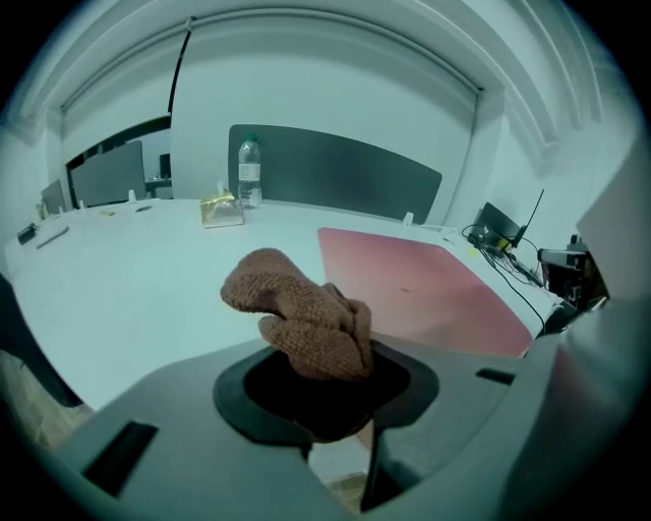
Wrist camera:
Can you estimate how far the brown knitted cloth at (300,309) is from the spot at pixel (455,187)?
49 in
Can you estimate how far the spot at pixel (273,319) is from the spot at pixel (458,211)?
48 in
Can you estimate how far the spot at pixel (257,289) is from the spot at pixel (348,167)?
20 in
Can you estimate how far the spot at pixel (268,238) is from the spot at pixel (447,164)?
43 in
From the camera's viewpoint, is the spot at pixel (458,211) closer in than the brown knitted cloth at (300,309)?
no
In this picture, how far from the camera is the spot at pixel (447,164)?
28 in
